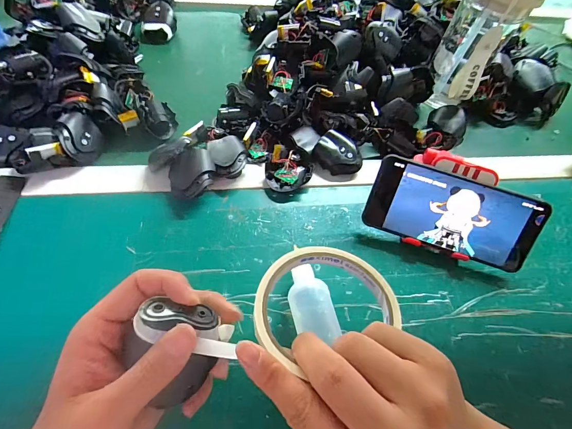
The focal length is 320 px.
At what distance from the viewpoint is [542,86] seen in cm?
47.9

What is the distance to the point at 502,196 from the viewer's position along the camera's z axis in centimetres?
31.1

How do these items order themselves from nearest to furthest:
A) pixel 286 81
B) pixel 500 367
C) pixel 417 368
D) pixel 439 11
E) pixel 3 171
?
pixel 417 368 → pixel 500 367 → pixel 3 171 → pixel 286 81 → pixel 439 11

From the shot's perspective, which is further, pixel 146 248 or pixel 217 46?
pixel 217 46

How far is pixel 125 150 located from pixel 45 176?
0.090m

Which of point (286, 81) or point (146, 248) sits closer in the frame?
point (146, 248)

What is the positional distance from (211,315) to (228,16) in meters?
0.600

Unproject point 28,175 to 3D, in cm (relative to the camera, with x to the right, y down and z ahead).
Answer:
(-28.2, -4.4, 35.1)

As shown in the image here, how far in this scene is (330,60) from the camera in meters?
0.438

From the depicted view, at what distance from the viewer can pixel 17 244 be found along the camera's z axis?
313 mm

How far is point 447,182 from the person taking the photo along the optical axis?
0.316 meters

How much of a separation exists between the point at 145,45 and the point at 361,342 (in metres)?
0.556

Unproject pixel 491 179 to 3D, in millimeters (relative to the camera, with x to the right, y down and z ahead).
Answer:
(202, -35, 319)

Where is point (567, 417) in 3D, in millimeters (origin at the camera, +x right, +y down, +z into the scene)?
(243, 174, 294)

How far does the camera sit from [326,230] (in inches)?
14.01

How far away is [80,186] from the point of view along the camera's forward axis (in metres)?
0.355

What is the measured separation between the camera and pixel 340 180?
39.7 cm

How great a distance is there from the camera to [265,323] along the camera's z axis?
19.5cm

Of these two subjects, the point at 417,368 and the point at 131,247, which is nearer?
the point at 417,368

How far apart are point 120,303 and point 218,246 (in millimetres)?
146

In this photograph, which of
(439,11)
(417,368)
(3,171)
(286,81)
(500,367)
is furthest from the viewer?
(439,11)

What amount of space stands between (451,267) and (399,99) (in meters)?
0.218

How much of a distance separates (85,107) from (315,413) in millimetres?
388
